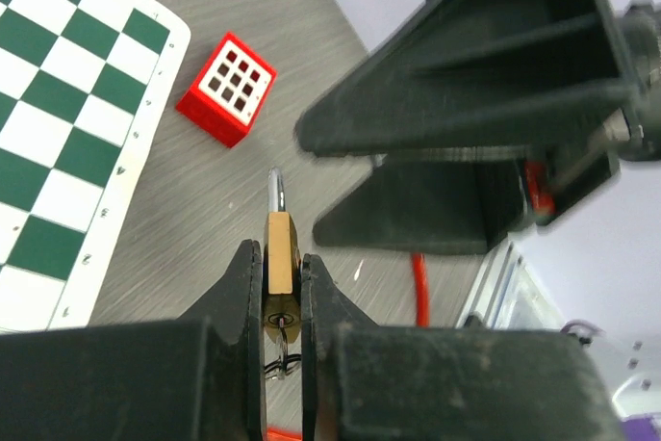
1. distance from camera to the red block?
Estimated at 371 mm.
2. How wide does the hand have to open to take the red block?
63 mm
